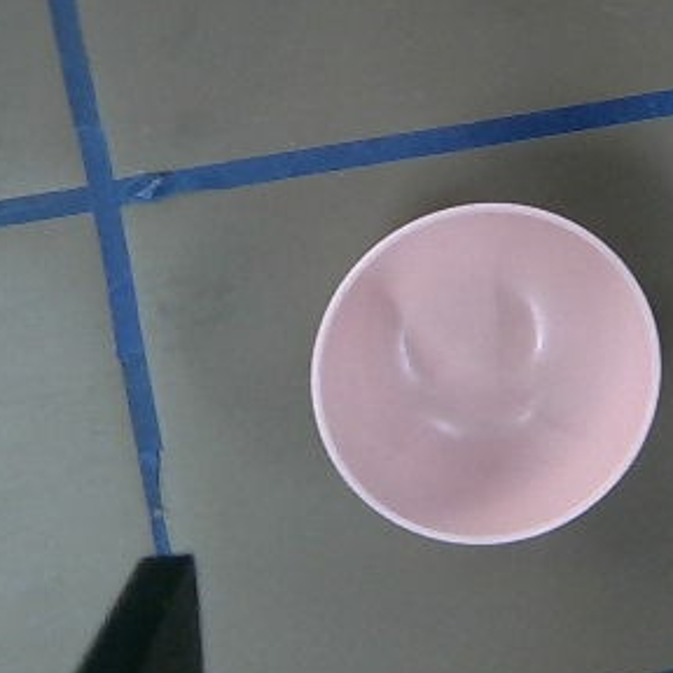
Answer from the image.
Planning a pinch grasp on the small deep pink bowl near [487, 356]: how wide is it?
11.6 cm

